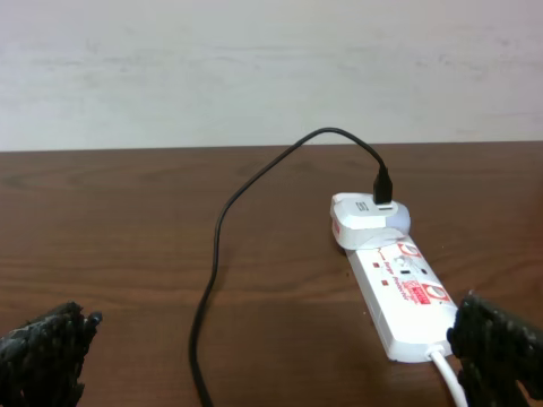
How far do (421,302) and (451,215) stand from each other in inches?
7.55

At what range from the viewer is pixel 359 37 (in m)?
0.547

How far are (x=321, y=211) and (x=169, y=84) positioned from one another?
1.028 ft

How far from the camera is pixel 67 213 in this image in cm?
44.7

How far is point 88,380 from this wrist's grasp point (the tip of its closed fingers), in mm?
230

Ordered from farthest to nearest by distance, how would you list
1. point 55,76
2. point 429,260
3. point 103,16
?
1. point 55,76
2. point 103,16
3. point 429,260

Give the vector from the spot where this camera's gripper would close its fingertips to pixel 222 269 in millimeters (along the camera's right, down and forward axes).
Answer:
(-46, 31, 268)

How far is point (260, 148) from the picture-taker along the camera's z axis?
61.5cm

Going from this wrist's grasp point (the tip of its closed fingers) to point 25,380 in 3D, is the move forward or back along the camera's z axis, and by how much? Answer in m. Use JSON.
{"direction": "back", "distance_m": 0.026}

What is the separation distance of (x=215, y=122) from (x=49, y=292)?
361 mm

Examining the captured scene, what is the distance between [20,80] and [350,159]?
51.7 centimetres

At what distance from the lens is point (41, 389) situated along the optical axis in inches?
2.93

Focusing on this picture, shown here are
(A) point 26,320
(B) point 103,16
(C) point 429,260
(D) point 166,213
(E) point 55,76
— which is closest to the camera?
(A) point 26,320

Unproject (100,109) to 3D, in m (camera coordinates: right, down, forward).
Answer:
(-0.272, -0.150, 0.572)

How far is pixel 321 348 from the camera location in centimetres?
28.6

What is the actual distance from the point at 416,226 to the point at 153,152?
0.421 meters

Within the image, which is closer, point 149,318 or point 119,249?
point 149,318

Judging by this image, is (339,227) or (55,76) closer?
(339,227)

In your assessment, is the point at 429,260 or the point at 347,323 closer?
the point at 347,323

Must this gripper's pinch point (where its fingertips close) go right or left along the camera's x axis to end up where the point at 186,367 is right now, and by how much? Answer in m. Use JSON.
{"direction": "left", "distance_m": 0.060}

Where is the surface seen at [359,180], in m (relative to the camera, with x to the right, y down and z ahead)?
(0.123, -0.033, 0.521)

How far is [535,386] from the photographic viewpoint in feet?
0.225

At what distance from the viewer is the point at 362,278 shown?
0.333 metres

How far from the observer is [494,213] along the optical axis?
451 millimetres

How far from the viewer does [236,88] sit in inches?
22.54

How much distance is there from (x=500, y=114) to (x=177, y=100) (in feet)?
1.771

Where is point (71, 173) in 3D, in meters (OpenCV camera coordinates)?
(-0.298, -0.045, 0.536)
